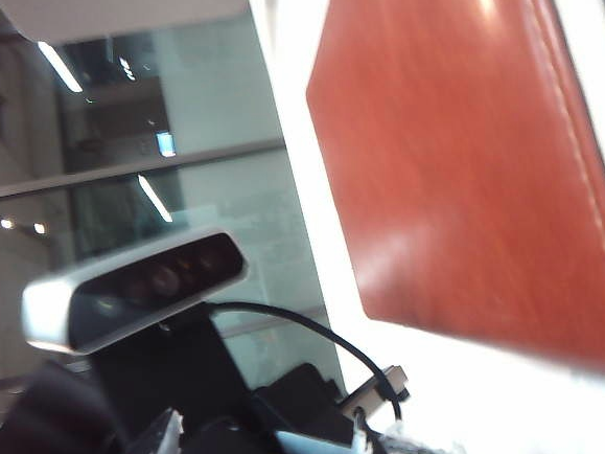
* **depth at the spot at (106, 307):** 15.3cm.
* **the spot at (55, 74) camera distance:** 320.1cm.
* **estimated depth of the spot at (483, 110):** 10.3cm.
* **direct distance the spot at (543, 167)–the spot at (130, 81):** 338.3cm.
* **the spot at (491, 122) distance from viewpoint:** 10.1cm.
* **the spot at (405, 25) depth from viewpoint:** 13.0cm.
